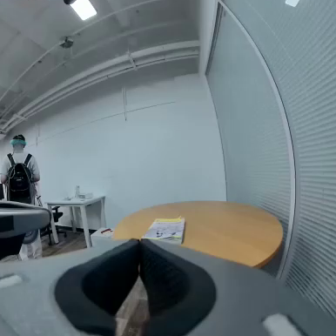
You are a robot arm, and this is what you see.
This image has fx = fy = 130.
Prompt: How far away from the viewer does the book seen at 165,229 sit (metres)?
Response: 0.648m.

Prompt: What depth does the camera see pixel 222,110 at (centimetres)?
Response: 158.1cm.

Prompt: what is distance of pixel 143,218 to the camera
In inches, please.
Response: 35.6in.

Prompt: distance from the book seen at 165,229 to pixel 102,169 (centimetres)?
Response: 195.0cm.

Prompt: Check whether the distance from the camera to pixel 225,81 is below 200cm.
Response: Yes.

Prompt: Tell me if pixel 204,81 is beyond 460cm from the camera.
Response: No.

